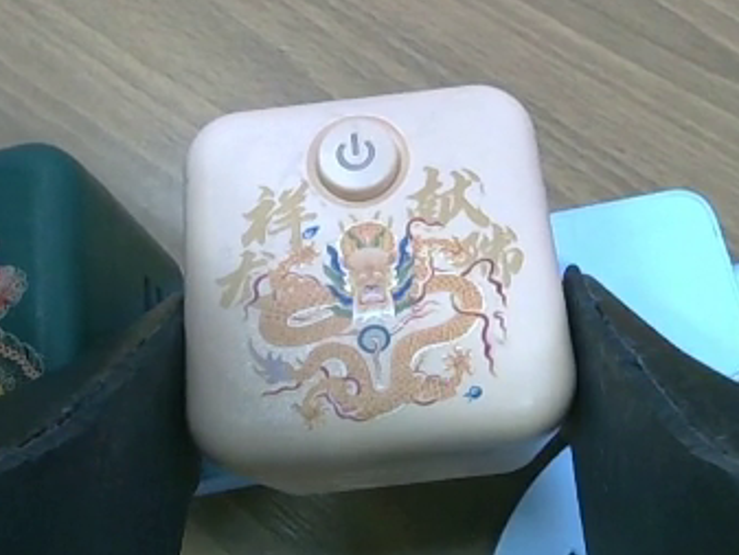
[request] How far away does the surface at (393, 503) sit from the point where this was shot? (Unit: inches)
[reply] 7.6in
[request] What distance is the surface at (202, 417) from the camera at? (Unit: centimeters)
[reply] 12.7cm
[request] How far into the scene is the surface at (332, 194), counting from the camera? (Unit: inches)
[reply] 5.2in
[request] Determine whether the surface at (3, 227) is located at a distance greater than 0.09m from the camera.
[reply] yep
